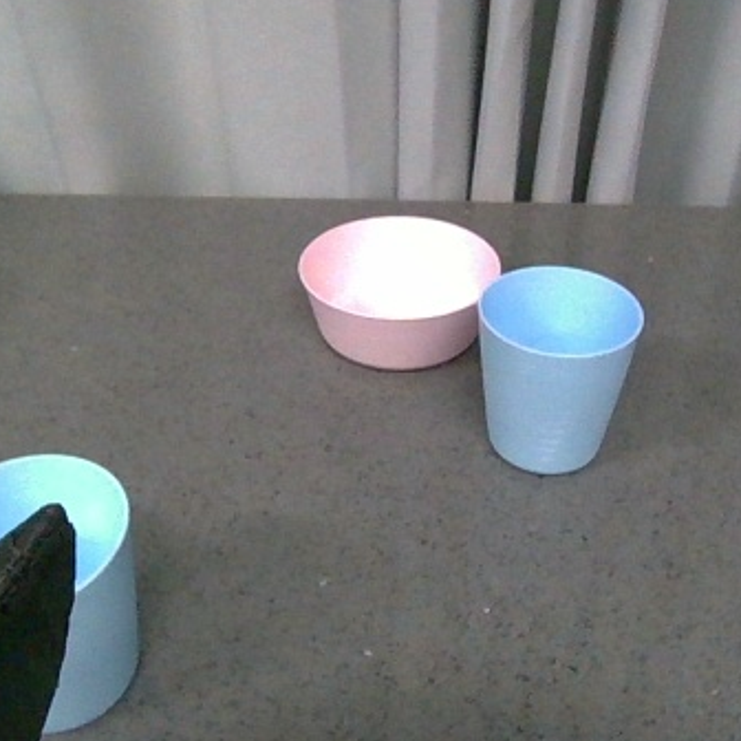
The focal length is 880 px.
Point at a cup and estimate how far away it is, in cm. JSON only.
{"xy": [561, 327], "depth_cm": 45.4}
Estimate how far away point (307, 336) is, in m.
0.548
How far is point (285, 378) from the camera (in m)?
0.512
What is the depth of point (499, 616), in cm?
36.8
